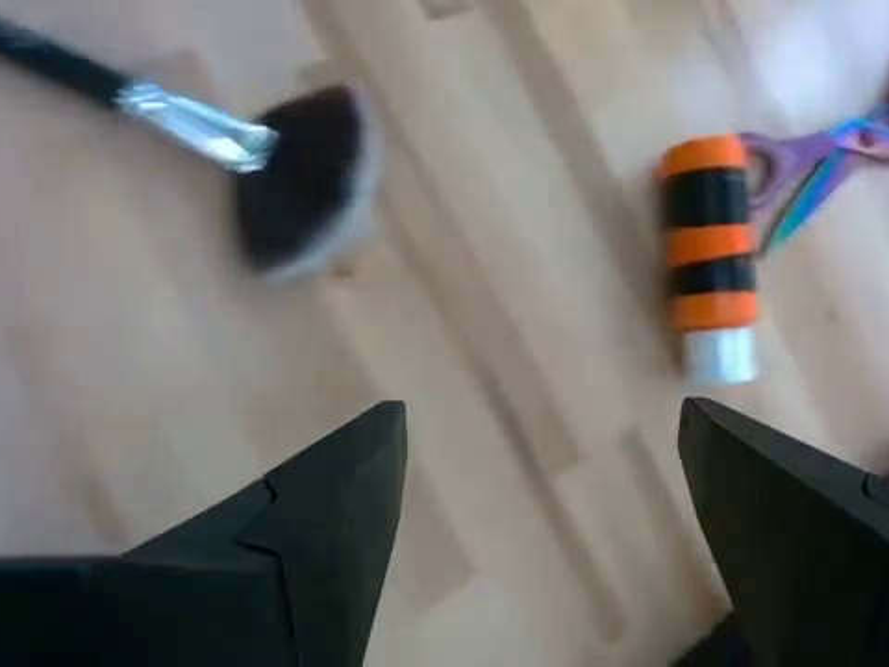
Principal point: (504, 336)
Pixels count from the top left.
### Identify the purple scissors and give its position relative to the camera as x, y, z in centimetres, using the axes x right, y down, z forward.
(15.8, -8.5, 29.4)

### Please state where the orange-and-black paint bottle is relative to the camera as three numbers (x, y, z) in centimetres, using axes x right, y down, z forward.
(8.1, -6.6, 24.2)

